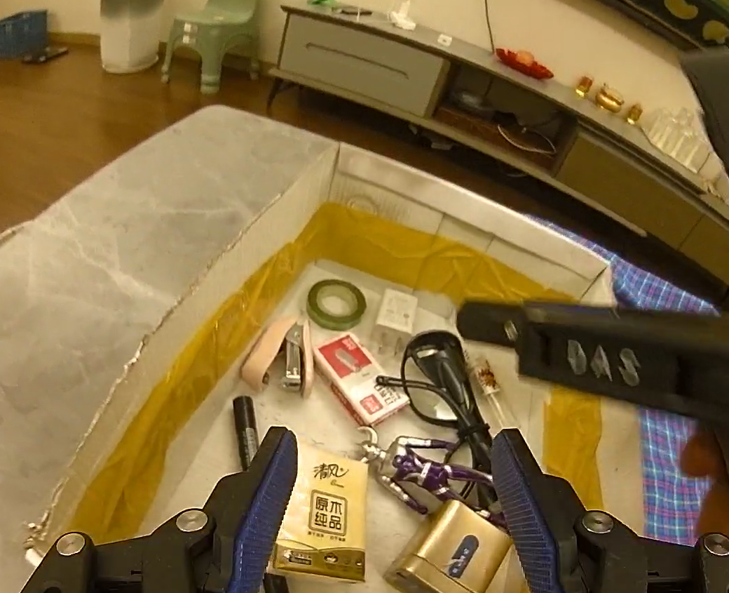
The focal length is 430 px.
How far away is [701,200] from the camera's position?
1.21 metres

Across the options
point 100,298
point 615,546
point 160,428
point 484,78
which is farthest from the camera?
point 484,78

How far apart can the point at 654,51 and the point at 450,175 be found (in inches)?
40.04

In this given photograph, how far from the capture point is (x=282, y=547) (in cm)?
18.7

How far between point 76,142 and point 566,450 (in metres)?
1.69

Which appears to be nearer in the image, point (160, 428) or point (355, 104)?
point (160, 428)

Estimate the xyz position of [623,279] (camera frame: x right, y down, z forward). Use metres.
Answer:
(0.333, -0.026, 0.487)

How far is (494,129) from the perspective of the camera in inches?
56.76

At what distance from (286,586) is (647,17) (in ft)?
5.96

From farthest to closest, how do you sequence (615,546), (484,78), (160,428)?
1. (484,78)
2. (160,428)
3. (615,546)

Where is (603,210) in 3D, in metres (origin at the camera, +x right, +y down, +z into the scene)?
(0.858, -0.324, 1.378)

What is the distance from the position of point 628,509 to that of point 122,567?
0.21m

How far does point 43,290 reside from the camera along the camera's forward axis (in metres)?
0.30

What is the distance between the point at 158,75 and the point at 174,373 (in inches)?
82.35

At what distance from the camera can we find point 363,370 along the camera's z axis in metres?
0.30

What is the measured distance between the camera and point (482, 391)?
324 mm

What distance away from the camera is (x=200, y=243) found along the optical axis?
37.6 cm

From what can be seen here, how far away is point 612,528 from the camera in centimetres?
6.5

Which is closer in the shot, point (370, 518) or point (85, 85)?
point (370, 518)

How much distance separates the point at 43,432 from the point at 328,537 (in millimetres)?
204

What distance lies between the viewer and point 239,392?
0.925ft

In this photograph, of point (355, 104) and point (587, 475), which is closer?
point (587, 475)

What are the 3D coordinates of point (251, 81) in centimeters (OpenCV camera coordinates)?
(-52.8, -98.8, 177.0)
